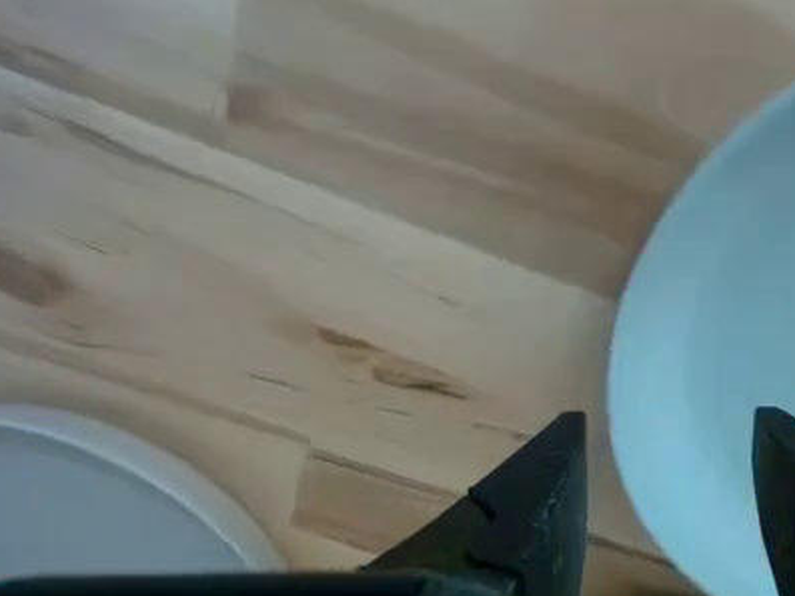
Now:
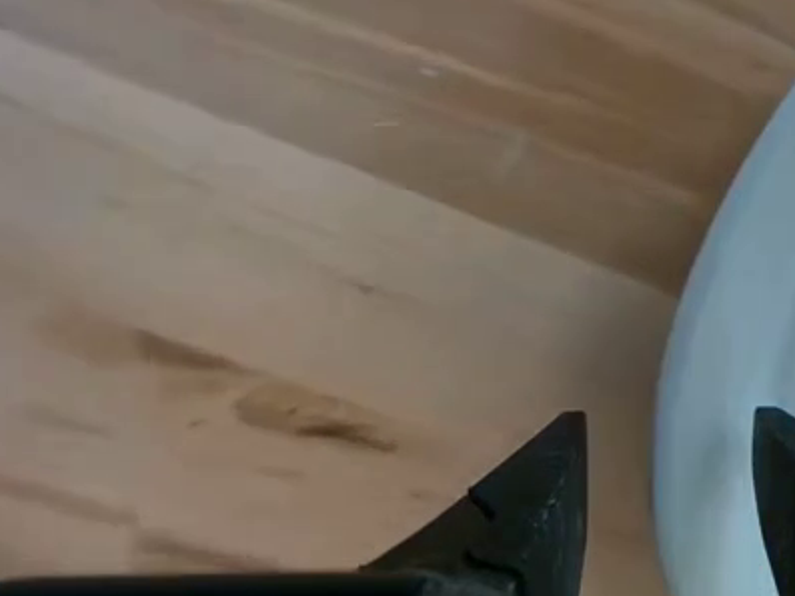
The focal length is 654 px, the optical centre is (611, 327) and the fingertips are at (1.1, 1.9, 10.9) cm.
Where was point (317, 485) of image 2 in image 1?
[420, 419]
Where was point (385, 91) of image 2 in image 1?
[460, 194]
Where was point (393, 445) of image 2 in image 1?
[465, 395]
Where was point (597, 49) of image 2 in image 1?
[573, 171]
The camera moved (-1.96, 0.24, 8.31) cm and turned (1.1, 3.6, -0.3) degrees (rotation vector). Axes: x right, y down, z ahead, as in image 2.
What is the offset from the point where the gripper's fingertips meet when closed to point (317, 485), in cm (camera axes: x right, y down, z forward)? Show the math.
In image 1: (420, 419)
Lens distortion: small
Without the rotation = (420, 419) rotated by (-1.1, -3.6, 0.3) degrees = (373, 433)
Parallax in x = 373 - 317 = 56 px
Pixels from centre = 373 - 611 = -238 px
Depth = (focal length * move right - pixels from centre * move ahead) / parallax = (654 * (-1.96) - (-238) * 8.31) / 56 = (-1281.84 - (-1977.78)) / 56 = 695.94 / 56 = 12.4 cm
Right of the camera = (x - centre x) * depth / focal length = (317 - 611) * 12.4 / 654 = -5.6 cm
Down from the camera = (y - centre y) * depth / focal length = (485 - 327) * 12.4 / 654 = 3.0 cm
Offset = (right, down, depth) - fingertips = (-5.6, 3.0, 12.4) - (1.1, 1.9, 10.9) = (-6.7, 1.1, 1.5) cm
Between the fingers? no
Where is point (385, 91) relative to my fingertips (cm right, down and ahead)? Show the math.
In image 1: (460, 194)
Lens distortion: small
Without the rotation = (460, 194) rotated by (-1.1, -3.6, 0.3) degrees = (417, 204)
Parallax in y = 204 - 91 = 113 px
Pixels from centre = 204 - 327 = -123 px
Depth = (focal length * move down - pixels from centre * move ahead) / parallax = (654 * 0.24 - (-123) * 8.31) / 113 = (156.96 - (-1022.13)) / 113 = 1179.09 / 113 = 10.4 cm
Right of the camera = (x - centre x) * depth / focal length = (385 - 611) * 10.4 / 654 = -3.6 cm
Down from the camera = (y - centre y) * depth / focal length = (91 - 327) * 10.4 / 654 = -3.8 cm
Offset = (right, down, depth) - fingertips = (-3.6, -3.8, 10.4) - (1.1, 1.9, 10.9) = (-4.7, -5.7, -0.5) cm
Between the fingers? no
